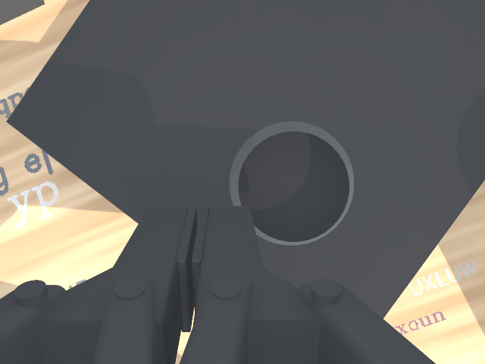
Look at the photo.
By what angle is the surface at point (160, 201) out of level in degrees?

0

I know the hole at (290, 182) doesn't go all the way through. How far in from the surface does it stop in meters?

0.016

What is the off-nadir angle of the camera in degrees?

9

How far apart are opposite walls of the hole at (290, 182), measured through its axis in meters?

0.034

